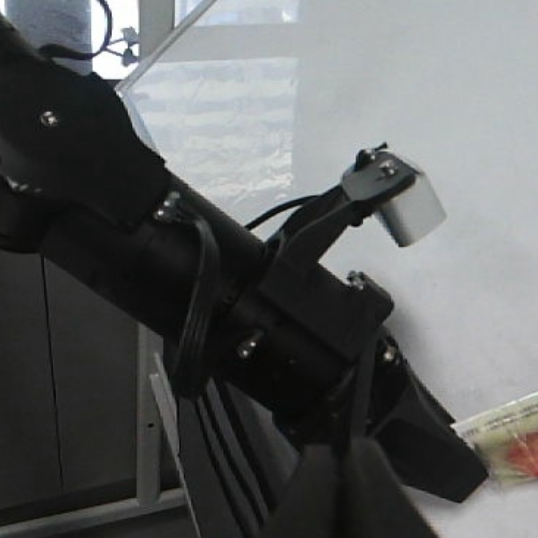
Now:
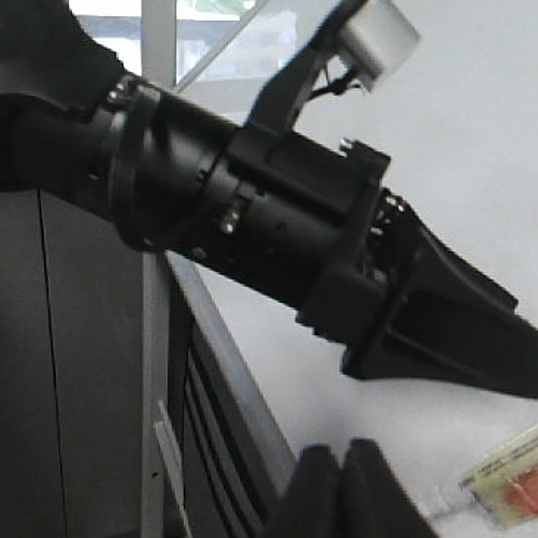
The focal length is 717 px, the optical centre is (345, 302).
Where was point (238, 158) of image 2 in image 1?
moved
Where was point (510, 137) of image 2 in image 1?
[527, 82]
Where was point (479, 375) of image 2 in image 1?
moved
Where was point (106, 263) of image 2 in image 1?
hidden
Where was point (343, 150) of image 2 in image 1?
moved
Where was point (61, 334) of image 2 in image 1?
[56, 281]
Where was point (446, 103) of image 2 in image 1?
[459, 45]
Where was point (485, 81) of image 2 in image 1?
[502, 22]
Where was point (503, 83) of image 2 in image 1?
[521, 24]
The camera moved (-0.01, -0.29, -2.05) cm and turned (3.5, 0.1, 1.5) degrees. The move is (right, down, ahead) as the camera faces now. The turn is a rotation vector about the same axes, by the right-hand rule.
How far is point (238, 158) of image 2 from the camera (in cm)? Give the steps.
Match in image 1: it moved, so can't triangulate
Estimated depth ≈ 26.4 cm
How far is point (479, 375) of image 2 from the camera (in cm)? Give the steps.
Match in image 1: it moved, so can't triangulate
Estimated depth ≈ 27.0 cm
